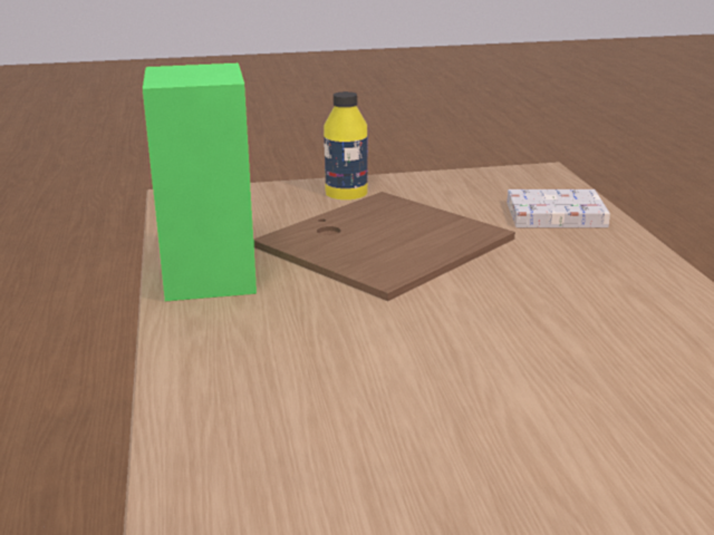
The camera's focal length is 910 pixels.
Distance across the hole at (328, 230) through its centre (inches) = 1.1
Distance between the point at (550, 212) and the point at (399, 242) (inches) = 7.5
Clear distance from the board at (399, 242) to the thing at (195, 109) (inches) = 0.9
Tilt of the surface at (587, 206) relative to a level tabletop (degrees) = 0
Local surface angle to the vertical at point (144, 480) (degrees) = 90
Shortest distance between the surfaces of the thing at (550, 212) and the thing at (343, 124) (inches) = 7.0
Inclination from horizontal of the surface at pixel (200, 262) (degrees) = 90
